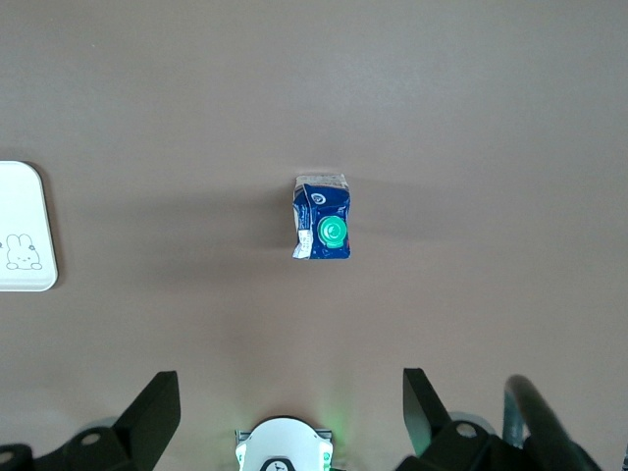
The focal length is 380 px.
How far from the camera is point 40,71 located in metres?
0.565

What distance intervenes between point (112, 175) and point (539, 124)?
26.69 inches

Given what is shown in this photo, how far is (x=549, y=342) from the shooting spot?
27.00 inches

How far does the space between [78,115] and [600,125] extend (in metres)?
0.808

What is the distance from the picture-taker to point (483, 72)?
1.850ft

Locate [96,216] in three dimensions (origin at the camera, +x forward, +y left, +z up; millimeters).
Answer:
(625, 364, 34)

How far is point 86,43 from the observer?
555 millimetres

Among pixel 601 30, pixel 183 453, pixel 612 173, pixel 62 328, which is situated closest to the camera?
pixel 601 30

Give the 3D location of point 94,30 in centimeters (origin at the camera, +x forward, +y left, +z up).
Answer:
(55.1, 32.4, 30.2)

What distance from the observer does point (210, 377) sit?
708mm

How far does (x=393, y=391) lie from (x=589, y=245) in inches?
16.77

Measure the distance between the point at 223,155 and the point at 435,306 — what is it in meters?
0.441

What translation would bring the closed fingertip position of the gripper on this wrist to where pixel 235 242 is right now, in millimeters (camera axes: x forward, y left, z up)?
(473, 124, 50)

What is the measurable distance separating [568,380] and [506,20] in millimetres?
638

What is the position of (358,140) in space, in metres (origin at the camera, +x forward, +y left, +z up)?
(0.592, -0.066, 0.150)

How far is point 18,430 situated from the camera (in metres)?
0.742

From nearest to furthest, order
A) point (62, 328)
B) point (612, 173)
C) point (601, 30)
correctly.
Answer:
point (601, 30)
point (612, 173)
point (62, 328)

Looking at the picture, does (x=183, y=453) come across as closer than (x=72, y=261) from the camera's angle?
No

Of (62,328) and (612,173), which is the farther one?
(62,328)

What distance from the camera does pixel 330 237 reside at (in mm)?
425

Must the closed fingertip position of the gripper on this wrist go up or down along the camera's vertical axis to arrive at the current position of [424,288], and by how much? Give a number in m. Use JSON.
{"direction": "down", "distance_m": 0.030}

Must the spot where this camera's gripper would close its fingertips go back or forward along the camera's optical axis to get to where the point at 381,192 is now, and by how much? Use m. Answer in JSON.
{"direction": "forward", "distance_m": 0.450}

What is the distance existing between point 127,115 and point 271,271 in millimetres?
334

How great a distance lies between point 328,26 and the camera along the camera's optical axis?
1.798 feet

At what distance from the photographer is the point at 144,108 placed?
0.579 m

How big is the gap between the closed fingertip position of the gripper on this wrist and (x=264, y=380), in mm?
590

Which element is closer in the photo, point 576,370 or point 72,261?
point 72,261
